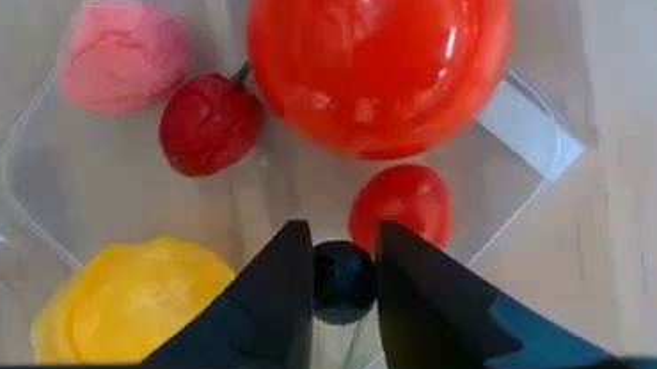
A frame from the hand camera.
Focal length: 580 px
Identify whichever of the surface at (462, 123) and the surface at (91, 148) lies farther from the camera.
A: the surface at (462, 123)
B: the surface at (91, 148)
B
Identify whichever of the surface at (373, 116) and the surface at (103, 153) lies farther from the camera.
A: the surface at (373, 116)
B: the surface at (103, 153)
B
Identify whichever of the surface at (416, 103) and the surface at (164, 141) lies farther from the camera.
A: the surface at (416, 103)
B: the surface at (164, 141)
B
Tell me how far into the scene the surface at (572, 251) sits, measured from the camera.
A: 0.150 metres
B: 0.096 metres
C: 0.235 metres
A
